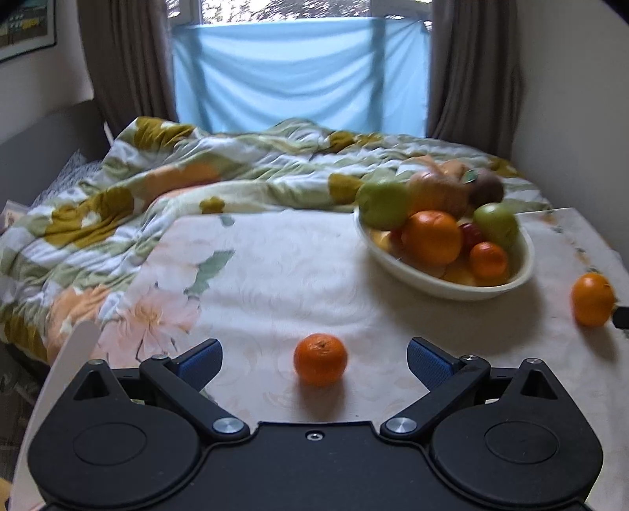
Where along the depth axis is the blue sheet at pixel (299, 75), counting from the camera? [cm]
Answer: 118.6 cm or so.
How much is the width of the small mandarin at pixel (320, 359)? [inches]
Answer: Probably around 1.3 in.
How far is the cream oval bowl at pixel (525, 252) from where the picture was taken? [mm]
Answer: 244 mm, roughly.
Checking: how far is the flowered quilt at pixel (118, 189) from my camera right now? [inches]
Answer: Depth: 28.2 in.
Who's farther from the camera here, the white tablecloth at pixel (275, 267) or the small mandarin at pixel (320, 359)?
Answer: The white tablecloth lies farther out.
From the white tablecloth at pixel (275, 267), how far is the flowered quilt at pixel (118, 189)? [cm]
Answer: They're about 75.4 cm apart.
